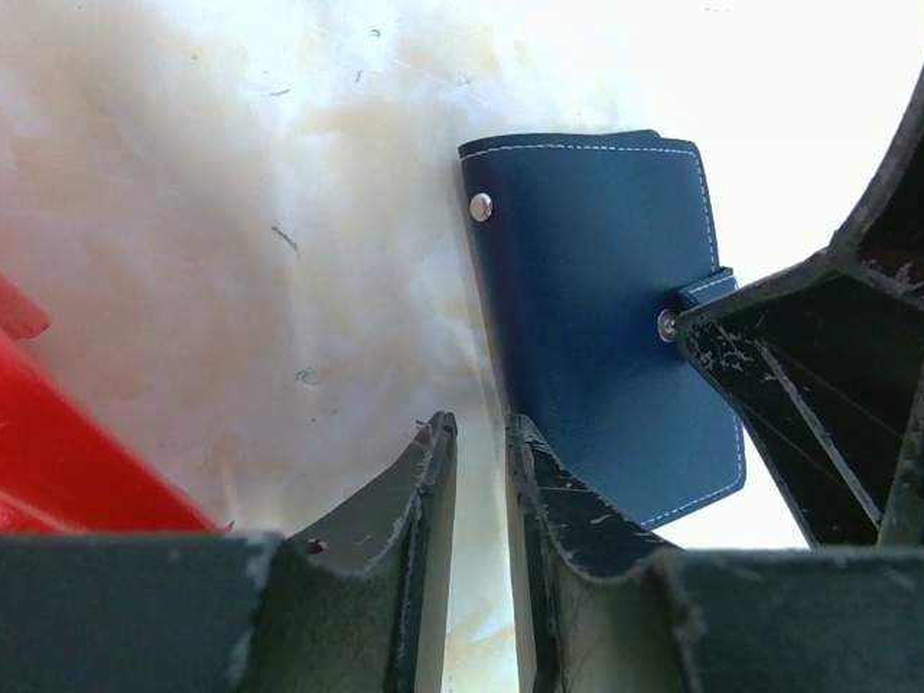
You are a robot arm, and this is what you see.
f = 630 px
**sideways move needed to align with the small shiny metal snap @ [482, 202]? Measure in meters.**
Right 0.001 metres.

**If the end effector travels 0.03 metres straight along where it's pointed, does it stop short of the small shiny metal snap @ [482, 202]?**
Yes.

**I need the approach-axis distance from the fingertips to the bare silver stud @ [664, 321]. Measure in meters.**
0.034 metres.

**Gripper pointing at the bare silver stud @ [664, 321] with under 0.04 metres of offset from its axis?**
No.

